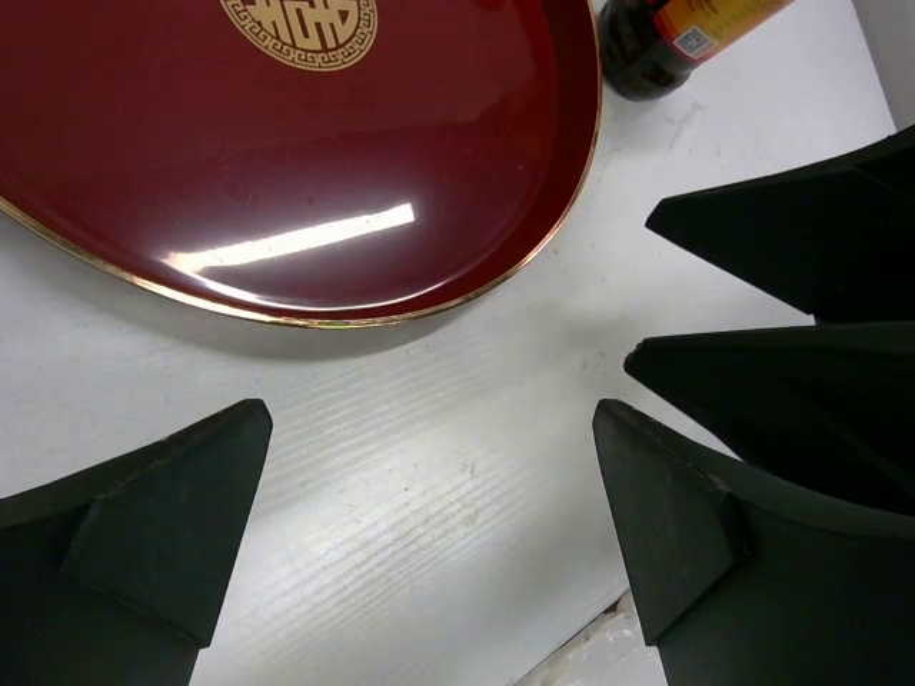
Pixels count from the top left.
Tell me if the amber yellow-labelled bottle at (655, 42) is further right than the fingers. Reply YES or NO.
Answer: YES
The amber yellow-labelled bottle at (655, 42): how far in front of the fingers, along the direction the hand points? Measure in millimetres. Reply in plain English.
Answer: Measured along the approach axis, the fingertips are short of the amber yellow-labelled bottle at (655, 42) by 236mm.
